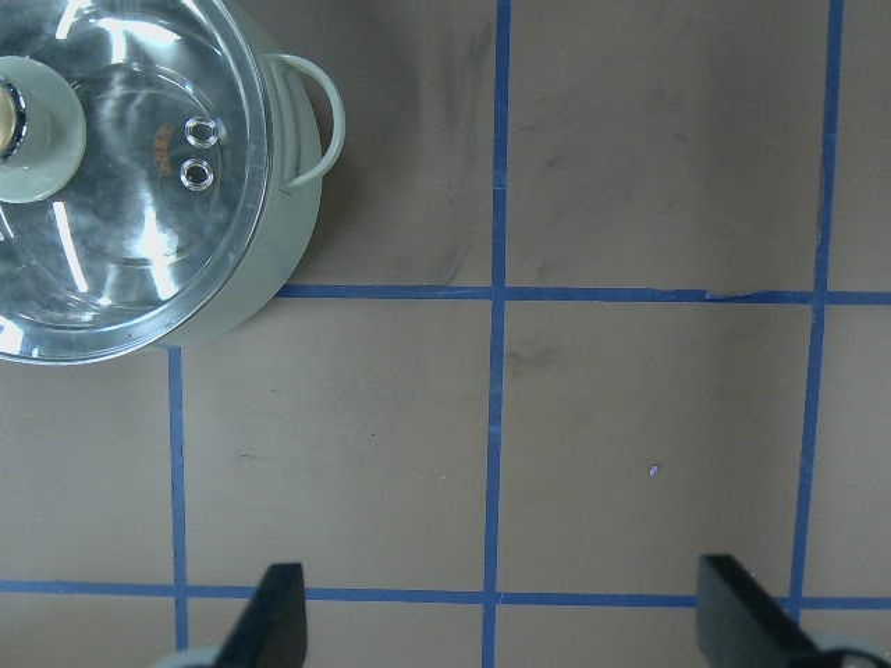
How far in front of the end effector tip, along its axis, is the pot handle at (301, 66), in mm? 206 mm in the pointing direction.
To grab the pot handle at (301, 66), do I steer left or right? Easy: left.
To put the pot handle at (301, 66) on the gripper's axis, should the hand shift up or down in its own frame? Move up.
